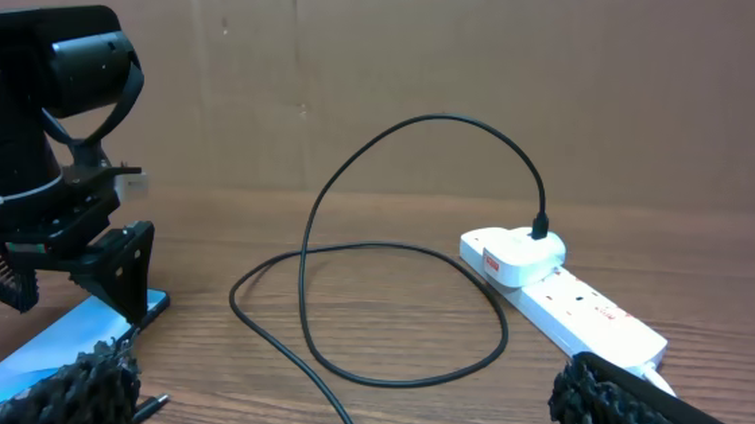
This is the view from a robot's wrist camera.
### fingertips—the phone distance, in cm?
36.7

